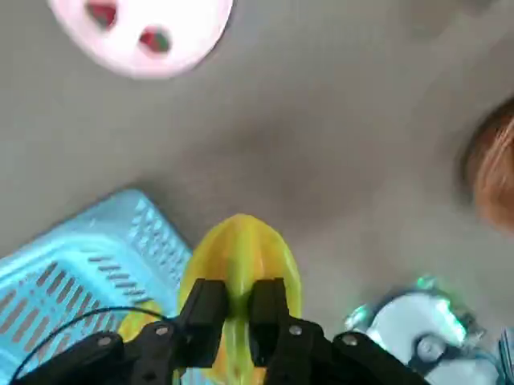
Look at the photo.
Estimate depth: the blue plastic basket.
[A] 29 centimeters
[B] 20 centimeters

[A] 29 centimeters

